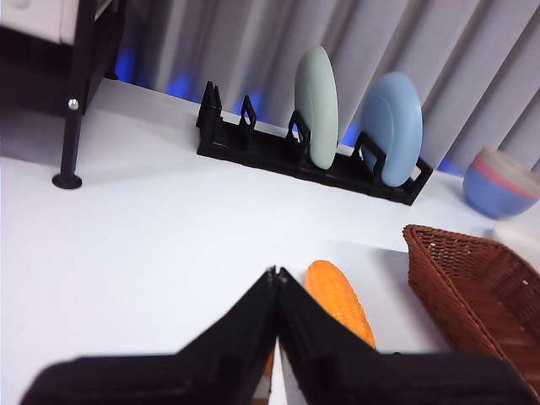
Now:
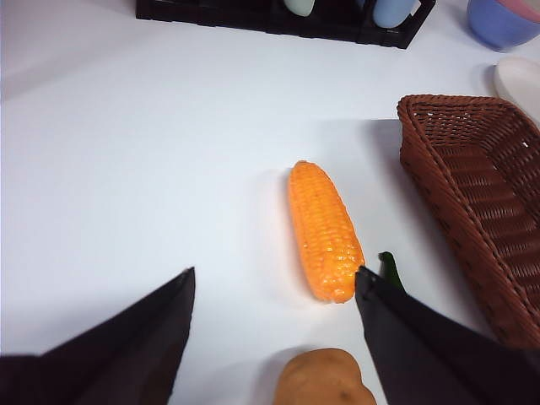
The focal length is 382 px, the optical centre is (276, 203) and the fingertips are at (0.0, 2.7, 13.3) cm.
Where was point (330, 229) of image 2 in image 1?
[342, 307]
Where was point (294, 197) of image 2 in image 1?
[311, 283]
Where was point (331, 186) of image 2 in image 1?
[344, 278]
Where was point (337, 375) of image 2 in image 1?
out of view
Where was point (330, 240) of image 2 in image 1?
[342, 316]
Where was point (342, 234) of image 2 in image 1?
[354, 313]
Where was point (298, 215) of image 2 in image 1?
[313, 296]
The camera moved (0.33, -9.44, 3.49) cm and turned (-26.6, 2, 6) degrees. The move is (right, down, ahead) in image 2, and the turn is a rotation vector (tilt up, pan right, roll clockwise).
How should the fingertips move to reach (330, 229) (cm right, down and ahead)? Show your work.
Match in image 1: (342, 307)
Lens distortion: small
Corrected for the turn = (342, 307) rotated by (26.6, -2, -6) degrees = (328, 120)
Shift in y = 120 − 229 = -109 px
Pixels from centre = 120 − 203 = -83 px
Depth = (focal length × move down − pixels from centre × move ahead) ÷ shift = (382 × (-9.44) − (-83) × 3.49) ÷ (-109) = (-3606.08 − (-289.67)) ÷ (-109) = -3316.41 ÷ (-109) = 30.4 cm
Right of the camera = (x − centre x) × depth ÷ focal length = (330 − 276) × 30.4 ÷ 382 = 4.3 cm
Down from the camera = (y − centre y) × depth ÷ focal length = (229 − 203) × 30.4 ÷ 382 = 2.1 cm
Offset = (right, down, depth) − fingertips = (4.3, 2.1, 30.4) − (0.0, 2.7, 13.3) = (4.3, -0.6, 17.1) cm
Is that point where the fingertips would close? no
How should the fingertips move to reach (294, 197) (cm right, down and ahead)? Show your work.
Match in image 1: (311, 283)
Lens distortion: small
Corrected for the turn = (311, 283) rotated by (26.6, -2, -6) degrees = (297, 99)
Shift in y = 99 − 197 = -98 px
Pixels from centre = 99 − 203 = -104 px
Depth = (focal length × move down − pixels from centre × move ahead) ÷ shift = (382 × (-9.44) − (-104) × 3.49) ÷ (-98) = (-3606.08 − (-362.96)) ÷ (-98) = -3243.12 ÷ (-98) = 33.1 cm
Right of the camera = (x − centre x) × depth ÷ focal length = (294 − 276) × 33.1 ÷ 382 = 1.6 cm
Down from the camera = (y − centre y) × depth ÷ focal length = (197 − 203) × 33.1 ÷ 382 = -0.5 cm
Offset = (right, down, depth) − fingertips = (1.6, -0.5, 33.1) − (0.0, 2.7, 13.3) = (1.6, -3.2, 19.8) cm
Is that point where the fingertips would close? no
